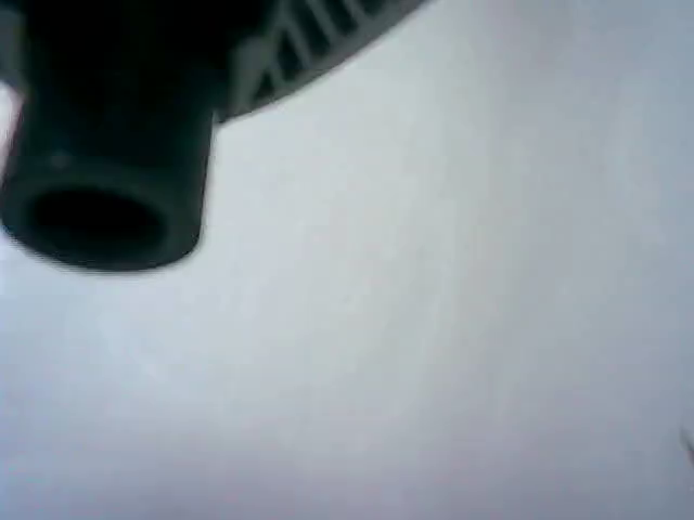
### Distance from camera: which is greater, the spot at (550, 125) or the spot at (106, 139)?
spot at (550, 125)

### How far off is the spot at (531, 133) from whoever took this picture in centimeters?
19.3

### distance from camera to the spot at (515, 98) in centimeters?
19.0

